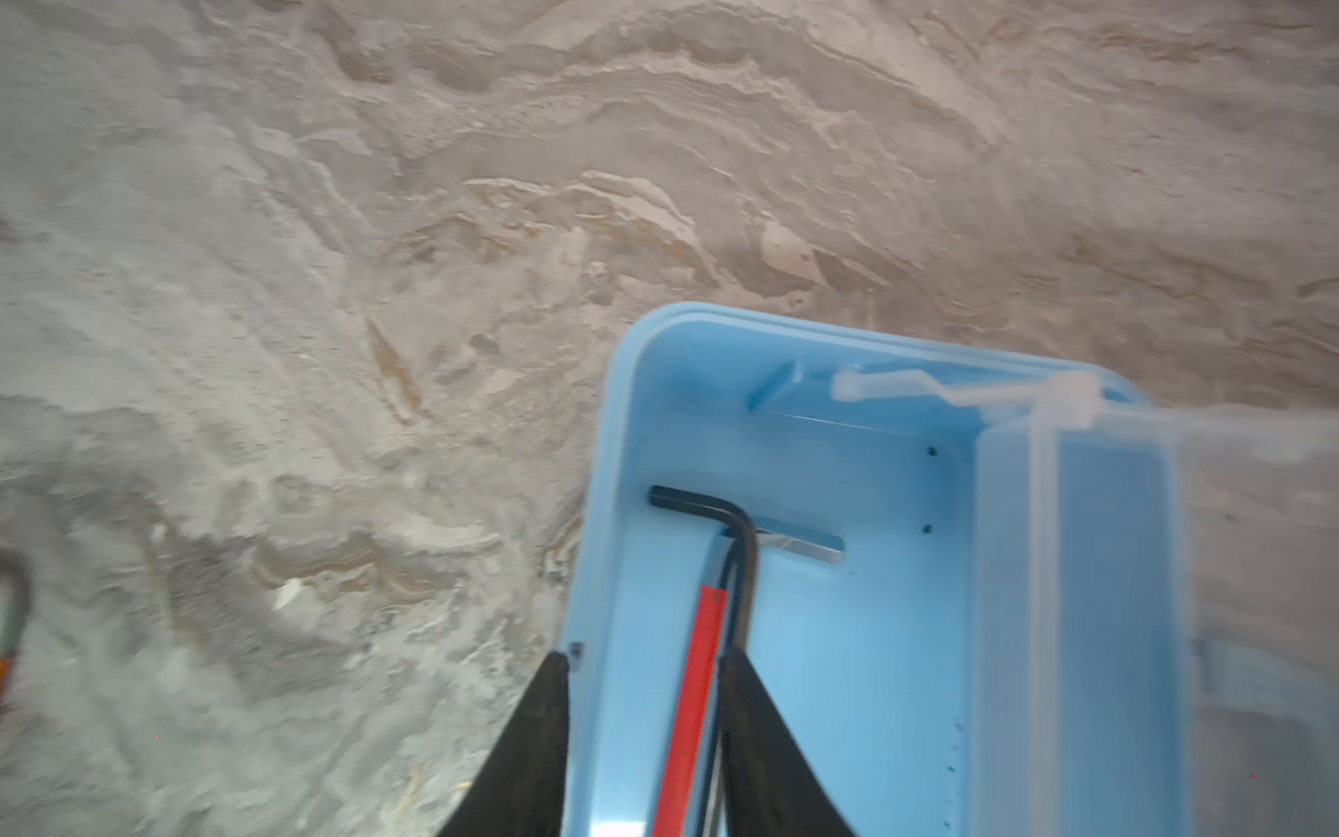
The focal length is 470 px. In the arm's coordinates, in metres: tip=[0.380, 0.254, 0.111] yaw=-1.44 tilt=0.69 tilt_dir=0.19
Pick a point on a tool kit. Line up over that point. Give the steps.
Tool kit: at (834, 653)
Spot straight below the gripper: (643, 600)
Offset right in the picture ~ 0.075 m
Offset up in the picture ~ -0.019 m
Picture right, in the arm's axes = (cos(yaw), sin(yaw)) = (cos(-1.44), sin(-1.44)) = (0.130, -0.991)
Picture up, in the arm's axes = (-sin(yaw), cos(yaw)) = (0.991, 0.130)
Move = offset right * picture right + offset up * picture up = 0.075 * (0.130, -0.991) + (-0.019) * (0.991, 0.130) = (-0.009, -0.077) m
New position = tip + move = (0.380, 0.254) + (-0.009, -0.077) = (0.371, 0.177) m
Length of the move = sqrt((-0.009)**2 + (-0.077)**2) = 0.078 m
Lined up already (within 0.02 m)? 0.078 >= 0.02, so no
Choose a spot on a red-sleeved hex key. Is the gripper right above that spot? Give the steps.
Red-sleeved hex key: at (706, 653)
Spot straight below the gripper: (643, 600)
Offset right in the picture ~ 0.024 m
Offset up in the picture ~ -0.016 m
Picture right, in the arm's axes = (cos(yaw), sin(yaw)) = (cos(-1.44), sin(-1.44)) = (0.130, -0.991)
Picture up, in the arm's axes = (-sin(yaw), cos(yaw)) = (0.991, 0.130)
Move = offset right * picture right + offset up * picture up = 0.024 * (0.130, -0.991) + (-0.016) * (0.991, 0.130) = (-0.013, -0.026) m
New position = tip + move = (0.380, 0.254) + (-0.013, -0.026) = (0.367, 0.228) m
Length of the move = sqrt((-0.013)**2 + (-0.026)**2) = 0.029 m
Lined up (within 0.02 m)? 0.029 >= 0.02, so no
